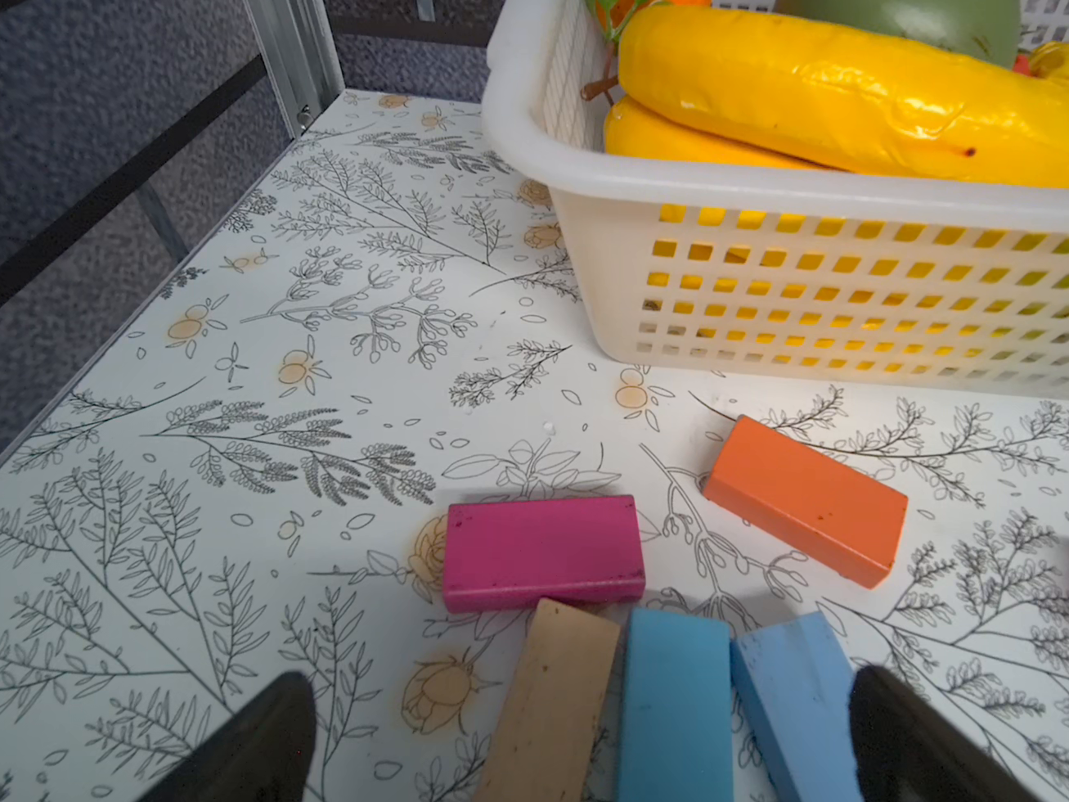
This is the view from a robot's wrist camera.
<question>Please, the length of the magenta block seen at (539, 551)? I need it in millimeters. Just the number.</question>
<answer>60</answer>
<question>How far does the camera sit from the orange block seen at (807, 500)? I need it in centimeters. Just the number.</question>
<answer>17.9</answer>
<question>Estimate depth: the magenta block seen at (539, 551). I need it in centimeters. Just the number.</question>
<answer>16.7</answer>
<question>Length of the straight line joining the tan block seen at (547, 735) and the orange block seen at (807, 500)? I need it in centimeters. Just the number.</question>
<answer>10.3</answer>
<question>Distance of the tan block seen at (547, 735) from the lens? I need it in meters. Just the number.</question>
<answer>0.138</answer>
